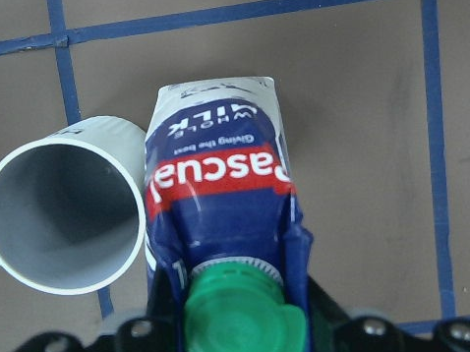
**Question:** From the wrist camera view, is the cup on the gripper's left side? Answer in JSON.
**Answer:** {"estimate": true}

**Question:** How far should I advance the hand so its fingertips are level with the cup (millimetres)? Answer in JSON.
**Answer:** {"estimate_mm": 147}

